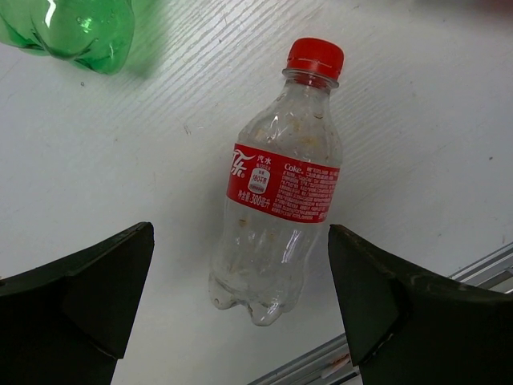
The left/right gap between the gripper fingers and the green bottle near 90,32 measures 6.9 centimetres to the left.
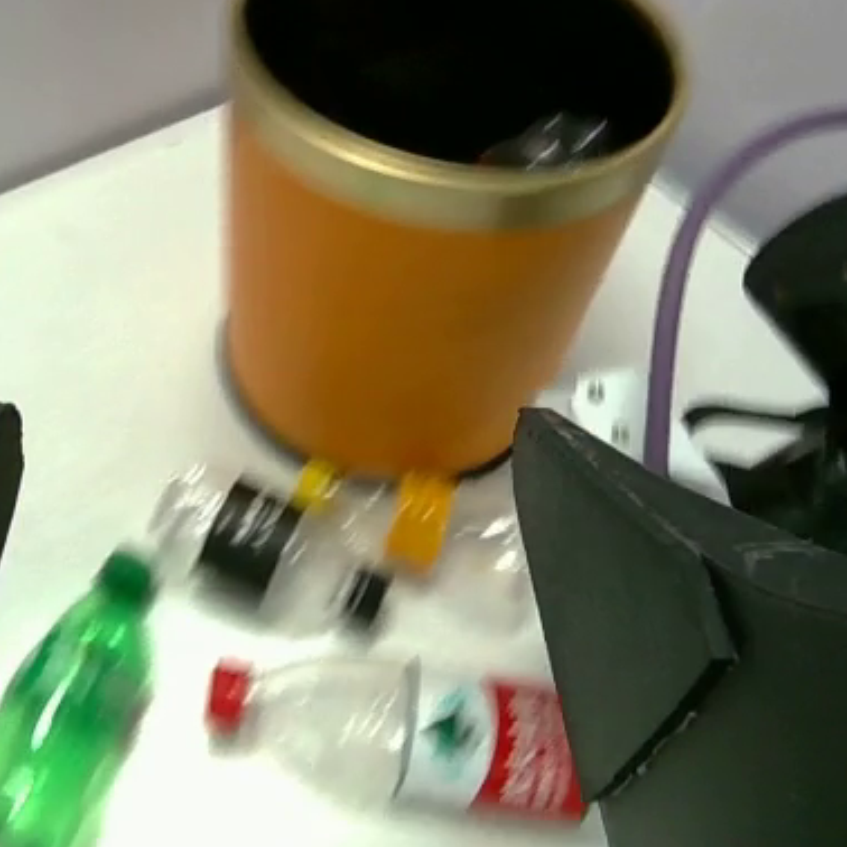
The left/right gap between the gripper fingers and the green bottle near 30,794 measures 11.5 centimetres to the left.
